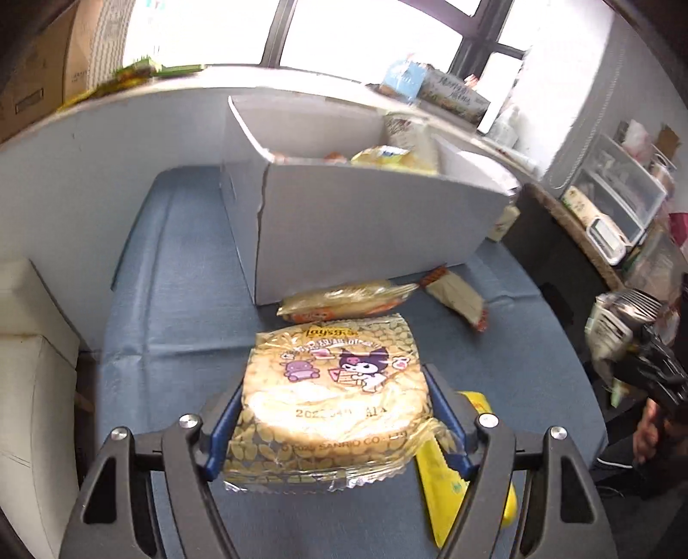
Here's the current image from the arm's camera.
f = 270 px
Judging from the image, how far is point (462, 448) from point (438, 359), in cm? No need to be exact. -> approx. 17 centimetres
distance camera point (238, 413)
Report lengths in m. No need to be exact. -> approx. 0.08 metres
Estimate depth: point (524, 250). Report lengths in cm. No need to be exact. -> approx. 85 centimetres
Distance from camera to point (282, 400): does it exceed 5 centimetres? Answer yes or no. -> yes
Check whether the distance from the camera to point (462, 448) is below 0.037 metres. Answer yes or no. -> no
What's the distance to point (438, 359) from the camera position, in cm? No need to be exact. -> approx. 22 centimetres
